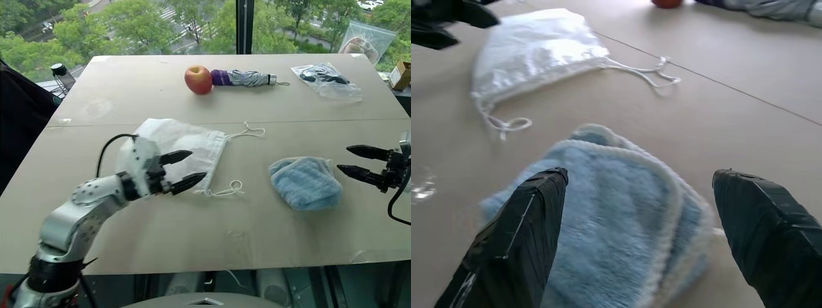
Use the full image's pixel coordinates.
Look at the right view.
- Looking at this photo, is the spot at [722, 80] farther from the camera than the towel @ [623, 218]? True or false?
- true
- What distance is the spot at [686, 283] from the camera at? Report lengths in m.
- It's about 0.158 m away.
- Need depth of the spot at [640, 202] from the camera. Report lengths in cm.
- It's about 17.1 cm away.
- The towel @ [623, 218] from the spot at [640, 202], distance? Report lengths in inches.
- Around 0.7 in, point to point.
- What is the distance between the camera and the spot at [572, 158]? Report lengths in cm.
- It's about 20.2 cm away.
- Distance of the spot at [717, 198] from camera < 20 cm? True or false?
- true
